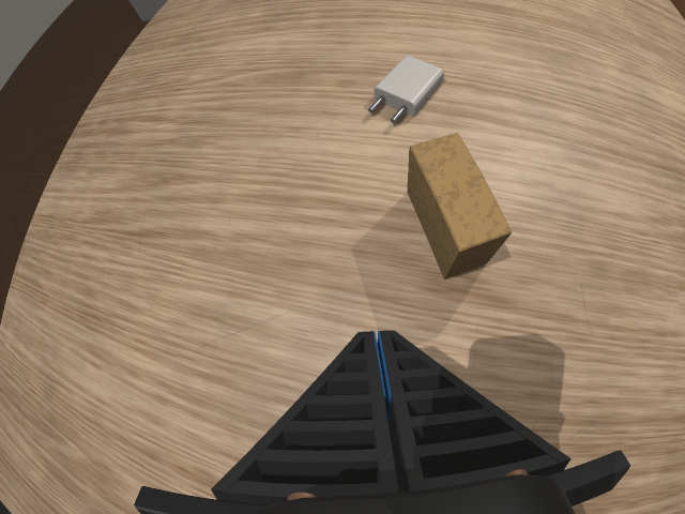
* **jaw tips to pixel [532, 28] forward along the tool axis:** 235 mm
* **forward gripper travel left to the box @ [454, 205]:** 65 mm
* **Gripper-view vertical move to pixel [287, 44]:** up
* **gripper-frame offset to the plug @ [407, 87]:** 39 mm to the right, 97 mm up, 168 mm forward
